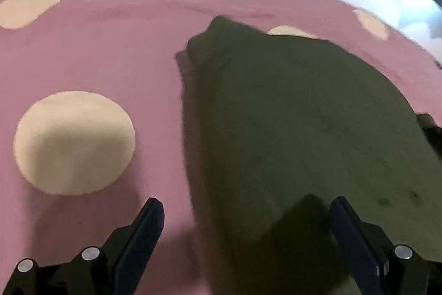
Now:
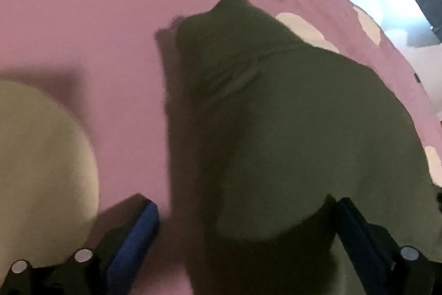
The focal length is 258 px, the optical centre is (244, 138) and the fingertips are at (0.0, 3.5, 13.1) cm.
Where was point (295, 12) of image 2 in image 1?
[287, 23]
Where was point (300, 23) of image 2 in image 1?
[289, 31]
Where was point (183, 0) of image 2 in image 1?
[191, 30]
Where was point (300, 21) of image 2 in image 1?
[290, 29]
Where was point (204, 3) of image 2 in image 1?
[202, 27]
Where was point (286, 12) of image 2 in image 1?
[278, 25]
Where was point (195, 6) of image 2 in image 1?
[197, 30]
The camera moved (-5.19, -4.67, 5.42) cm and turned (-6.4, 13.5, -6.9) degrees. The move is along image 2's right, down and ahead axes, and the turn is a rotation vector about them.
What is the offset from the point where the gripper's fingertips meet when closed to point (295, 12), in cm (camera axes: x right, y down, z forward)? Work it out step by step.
Same point in image 1: (287, 23)
Lens distortion: large, but it has little effect on this depth
Corrected for the turn = (287, 23) rotated by (6.4, -13.5, 6.9) degrees = (242, -8)
Parallax in x = 242 - 295 = -53 px
Pixels from centre = 242 - 244 = -2 px
Depth = (focal length * move right - pixels from centre * move ahead) / parallax = (258 * (-5.19) - (-2) * 5.42) / (-53) = (-1339.02 - (-10.84)) / (-53) = -1328.18 / (-53) = 25.1 cm
Right of the camera: about 5.6 cm
Down from the camera: about -13.6 cm
From the fingertips = (right, down, depth) - fingertips = (5.6, -13.6, 25.1) - (0.0, 3.5, 13.1) = (5.6, -17.1, 12.0) cm
Would closing now pinch that exact spot? no
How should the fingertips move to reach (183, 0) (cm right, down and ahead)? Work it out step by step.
Same point in image 1: (191, 30)
Lens distortion: large, but it has little effect on this depth
Corrected for the turn = (191, 30) rotated by (6.4, -13.5, 6.9) degrees = (135, -26)
Parallax in x = 135 - 183 = -48 px
Pixels from centre = 135 - 244 = -109 px
Depth = (focal length * move right - pixels from centre * move ahead) / parallax = (258 * (-5.19) - (-109) * 5.42) / (-48) = (-1339.02 - (-590.78)) / (-48) = -748.24 / (-48) = 15.6 cm
Right of the camera: about -4.2 cm
Down from the camera: about -9.5 cm
From the fingertips = (right, down, depth) - fingertips = (-4.2, -9.5, 15.6) - (0.0, 3.5, 13.1) = (-4.2, -13.0, 2.5) cm
Would closing now pinch that exact spot? no
